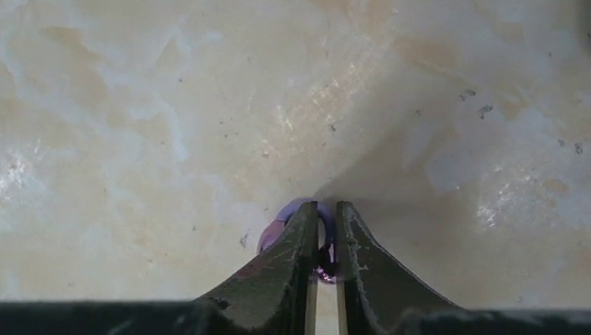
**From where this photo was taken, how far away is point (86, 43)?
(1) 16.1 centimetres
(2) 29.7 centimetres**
1

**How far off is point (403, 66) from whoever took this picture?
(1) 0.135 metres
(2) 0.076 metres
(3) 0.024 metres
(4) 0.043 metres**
1

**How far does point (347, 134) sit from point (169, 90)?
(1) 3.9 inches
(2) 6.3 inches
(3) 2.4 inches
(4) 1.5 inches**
3

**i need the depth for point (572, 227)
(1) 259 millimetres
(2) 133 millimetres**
2

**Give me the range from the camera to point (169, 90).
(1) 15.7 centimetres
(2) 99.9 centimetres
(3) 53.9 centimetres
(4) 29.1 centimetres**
1

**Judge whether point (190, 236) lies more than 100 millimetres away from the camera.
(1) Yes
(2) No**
1

